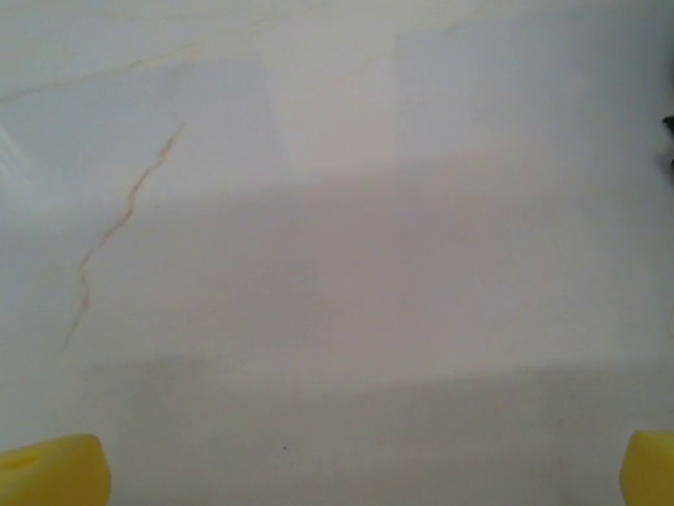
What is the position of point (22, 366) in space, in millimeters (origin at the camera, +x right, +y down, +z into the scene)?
(-98, 36, 162)

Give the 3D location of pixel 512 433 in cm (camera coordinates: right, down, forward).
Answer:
(4.7, 4.8, 13.4)

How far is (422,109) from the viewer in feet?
0.69

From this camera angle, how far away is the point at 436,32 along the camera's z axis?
24.2 cm

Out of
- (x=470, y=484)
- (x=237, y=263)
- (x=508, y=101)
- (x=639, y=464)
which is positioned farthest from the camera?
(x=508, y=101)

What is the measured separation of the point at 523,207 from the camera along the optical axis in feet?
0.58

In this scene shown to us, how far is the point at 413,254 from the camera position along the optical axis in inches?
6.70

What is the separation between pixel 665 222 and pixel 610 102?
6.2cm

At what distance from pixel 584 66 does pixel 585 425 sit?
15.6 centimetres

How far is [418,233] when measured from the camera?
0.574ft

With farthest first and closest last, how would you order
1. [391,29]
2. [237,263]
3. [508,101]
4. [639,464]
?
[391,29]
[508,101]
[237,263]
[639,464]

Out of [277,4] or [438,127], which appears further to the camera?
[277,4]

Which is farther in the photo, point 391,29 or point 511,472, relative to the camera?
point 391,29

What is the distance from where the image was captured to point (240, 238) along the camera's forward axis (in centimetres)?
18.2

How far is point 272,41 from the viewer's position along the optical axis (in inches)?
9.93

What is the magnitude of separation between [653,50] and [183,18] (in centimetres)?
22.7

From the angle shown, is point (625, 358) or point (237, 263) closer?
point (625, 358)

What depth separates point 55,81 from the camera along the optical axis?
252mm

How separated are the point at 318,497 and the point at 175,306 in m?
0.08

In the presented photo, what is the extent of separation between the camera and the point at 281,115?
0.22m

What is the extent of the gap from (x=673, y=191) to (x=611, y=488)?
106 millimetres

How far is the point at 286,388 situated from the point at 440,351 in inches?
1.82

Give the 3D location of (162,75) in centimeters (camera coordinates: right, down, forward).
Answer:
(-8.2, -8.3, 24.6)
